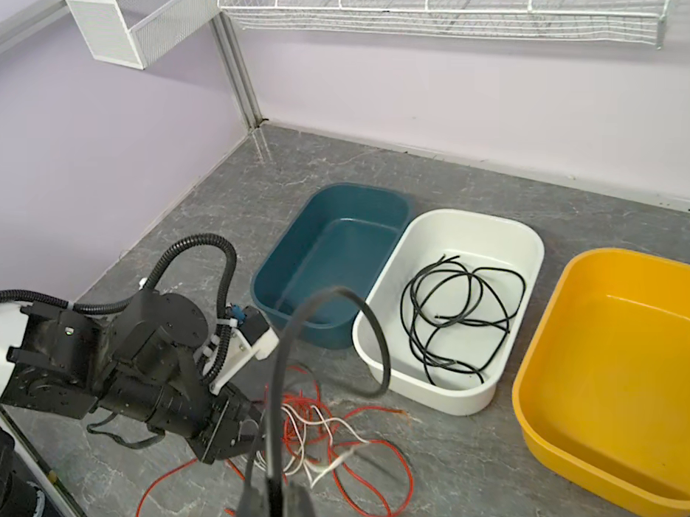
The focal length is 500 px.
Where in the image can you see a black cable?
(328, 293)

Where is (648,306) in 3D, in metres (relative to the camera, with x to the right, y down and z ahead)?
(0.328, 0.047, 0.611)

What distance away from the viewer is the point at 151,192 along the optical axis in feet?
3.126

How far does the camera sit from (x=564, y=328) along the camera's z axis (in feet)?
1.969

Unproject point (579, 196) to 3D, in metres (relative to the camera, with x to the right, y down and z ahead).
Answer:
(0.320, -0.084, 0.751)

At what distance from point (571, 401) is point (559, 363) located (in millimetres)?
39

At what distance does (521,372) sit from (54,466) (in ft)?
1.892

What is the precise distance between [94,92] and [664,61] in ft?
2.705

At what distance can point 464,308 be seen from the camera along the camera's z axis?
65.5 cm

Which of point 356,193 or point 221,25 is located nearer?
point 356,193

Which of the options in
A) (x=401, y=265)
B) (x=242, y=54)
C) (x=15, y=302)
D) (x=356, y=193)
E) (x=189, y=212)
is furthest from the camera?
(x=242, y=54)

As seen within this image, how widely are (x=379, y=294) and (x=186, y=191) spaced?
0.518 metres

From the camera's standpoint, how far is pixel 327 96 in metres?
0.965

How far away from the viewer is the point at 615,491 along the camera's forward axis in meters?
0.463

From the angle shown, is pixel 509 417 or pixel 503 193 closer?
pixel 509 417

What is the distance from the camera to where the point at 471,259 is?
27.63 inches

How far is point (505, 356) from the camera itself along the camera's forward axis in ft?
1.757

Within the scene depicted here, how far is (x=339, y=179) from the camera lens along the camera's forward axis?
887 millimetres
